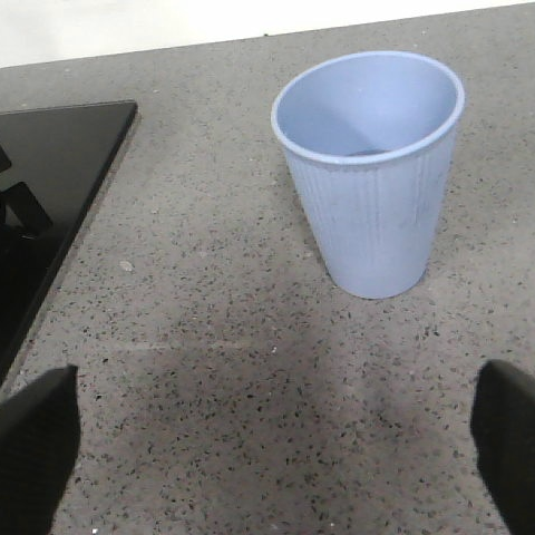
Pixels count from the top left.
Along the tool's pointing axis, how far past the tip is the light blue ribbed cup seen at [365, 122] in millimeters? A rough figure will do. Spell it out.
One hundred eighty-six millimetres
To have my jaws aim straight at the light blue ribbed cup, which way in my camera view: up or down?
Up
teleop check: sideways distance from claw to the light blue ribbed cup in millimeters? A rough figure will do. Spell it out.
Right by forty-five millimetres
